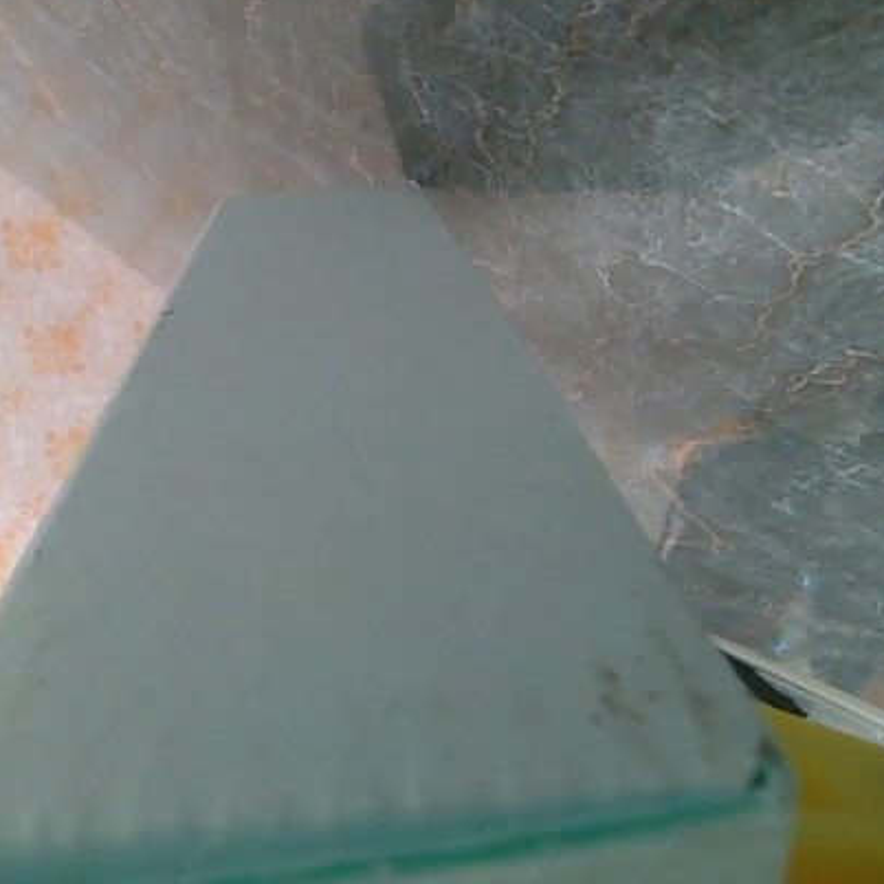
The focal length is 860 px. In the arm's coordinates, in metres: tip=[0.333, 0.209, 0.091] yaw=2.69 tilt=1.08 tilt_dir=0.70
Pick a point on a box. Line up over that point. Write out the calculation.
Box: pixel (350, 599)
Spot straight below the gripper: (736, 159)
Gap right in the image ≈ -0.008 m
Gap up in the image ≈ 0.033 m, after correcting for the viewing angle (in raw pixels, the point is below the landing spot)
Image right, in the arm's axes = (cos(yaw), sin(yaw)) = (cos(2.69), sin(2.69)) = (-0.900, 0.436)
Image up, in the arm's axes = (-sin(yaw), cos(yaw)) = (-0.436, -0.900)
Move = gap right × image right + gap up × image up = -0.008 × (-0.900, 0.436) + 0.033 × (-0.436, -0.900) = (-0.007, -0.033) m
Target = tip + move = (0.333, 0.209) + (-0.007, -0.033) = (0.326, 0.176) m
Distance to move = √((-0.007)² + (-0.033)²) = 0.034 m
Lined up before moving (within 0.02 m)? 0.034 ≥ 0.02, so no
